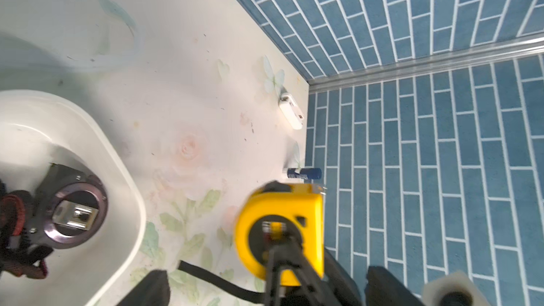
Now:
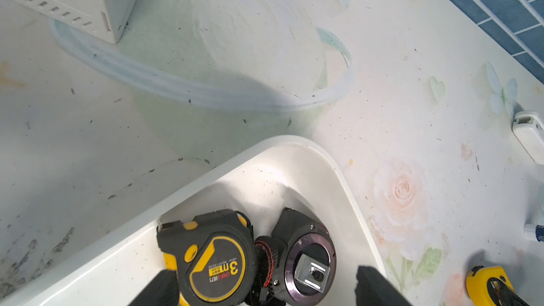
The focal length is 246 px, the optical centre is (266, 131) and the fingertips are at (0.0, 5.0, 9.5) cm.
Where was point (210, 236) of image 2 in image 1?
out of view
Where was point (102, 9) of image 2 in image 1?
out of view
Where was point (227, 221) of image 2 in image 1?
out of view
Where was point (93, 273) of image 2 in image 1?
out of view
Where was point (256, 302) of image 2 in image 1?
[4, 251]
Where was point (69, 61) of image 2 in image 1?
out of view
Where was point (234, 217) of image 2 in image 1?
out of view
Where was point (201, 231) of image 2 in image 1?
out of view
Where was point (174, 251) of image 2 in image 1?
out of view
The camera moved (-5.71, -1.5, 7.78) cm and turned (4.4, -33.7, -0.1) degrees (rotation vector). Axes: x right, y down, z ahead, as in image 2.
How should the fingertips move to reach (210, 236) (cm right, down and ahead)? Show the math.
Match in image 1: out of view, so can't triangulate
Depth by eye ≈ 16.8 cm
Right of the camera ≈ -3.8 cm
Down from the camera ≈ 6.6 cm
Offset = (right, down, depth) - fingertips = (-3.8, 6.6, 16.8) - (0.0, 5.0, 9.5) = (-3.8, 1.6, 7.3) cm
Between the fingers? no
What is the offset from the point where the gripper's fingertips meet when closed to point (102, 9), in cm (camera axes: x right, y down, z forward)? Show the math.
Match in image 1: out of view, so can't triangulate
Depth by eye ≈ 14.7 cm
Right of the camera ≈ -9.8 cm
Down from the camera ≈ -6.8 cm
Offset = (right, down, depth) - fingertips = (-9.8, -6.8, 14.7) - (0.0, 5.0, 9.5) = (-9.8, -11.8, 5.2) cm
Between the fingers? no
